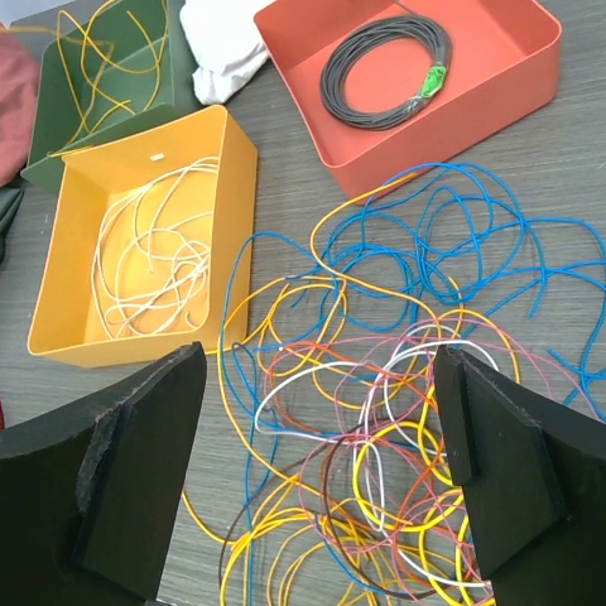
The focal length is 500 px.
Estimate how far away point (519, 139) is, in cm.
37.1
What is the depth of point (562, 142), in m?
0.358
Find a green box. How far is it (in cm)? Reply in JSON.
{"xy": [56, 116], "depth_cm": 55.7}
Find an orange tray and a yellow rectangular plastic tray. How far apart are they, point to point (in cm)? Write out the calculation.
Orange tray: pixel (299, 32), depth ≈ 45.9 cm
Yellow rectangular plastic tray: pixel (67, 333), depth ≈ 44.6 cm
Gap in the image plane ≈ 35.1 cm
Depth gap = 45.9 − 44.6 = 1.3 cm
Straight-line distance = √(gap in the image plane² + depth gap²) = √(35.1² + 1.3²) = 35.1 cm
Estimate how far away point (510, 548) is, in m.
0.094
